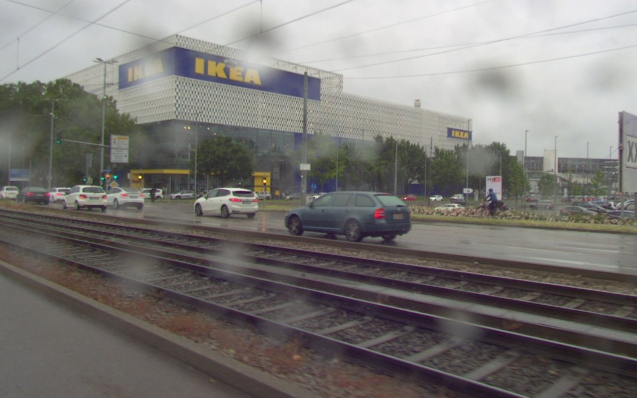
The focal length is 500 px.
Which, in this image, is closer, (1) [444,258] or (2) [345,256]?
(1) [444,258]

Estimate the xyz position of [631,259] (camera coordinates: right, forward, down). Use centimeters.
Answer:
(784, 1215, 148)

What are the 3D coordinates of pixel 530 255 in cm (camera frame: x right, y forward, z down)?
(546, 1266, 143)

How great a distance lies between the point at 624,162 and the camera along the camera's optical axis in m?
25.5

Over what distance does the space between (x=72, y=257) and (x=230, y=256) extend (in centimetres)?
413

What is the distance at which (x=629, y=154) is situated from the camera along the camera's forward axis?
2586 centimetres

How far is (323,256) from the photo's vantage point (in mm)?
12869

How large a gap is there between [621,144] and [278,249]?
2112 centimetres

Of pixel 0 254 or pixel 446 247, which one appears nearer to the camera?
pixel 0 254

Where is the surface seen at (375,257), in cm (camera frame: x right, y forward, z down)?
(141, 1227, 138)

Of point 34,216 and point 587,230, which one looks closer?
point 587,230

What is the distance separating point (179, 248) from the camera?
51.4ft

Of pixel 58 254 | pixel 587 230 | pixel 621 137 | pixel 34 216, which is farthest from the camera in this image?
pixel 34 216

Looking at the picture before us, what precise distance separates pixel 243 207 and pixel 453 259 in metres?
16.3

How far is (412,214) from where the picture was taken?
1303 cm

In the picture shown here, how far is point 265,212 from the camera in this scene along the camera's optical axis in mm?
26569

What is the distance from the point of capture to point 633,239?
20.6 metres

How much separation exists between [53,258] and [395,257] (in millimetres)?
8850

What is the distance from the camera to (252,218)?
25.9m

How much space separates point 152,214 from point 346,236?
25.2 meters

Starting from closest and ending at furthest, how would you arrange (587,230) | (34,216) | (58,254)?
(58,254) → (587,230) → (34,216)

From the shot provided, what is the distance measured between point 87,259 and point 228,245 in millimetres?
4171

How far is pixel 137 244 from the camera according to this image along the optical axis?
50.7ft
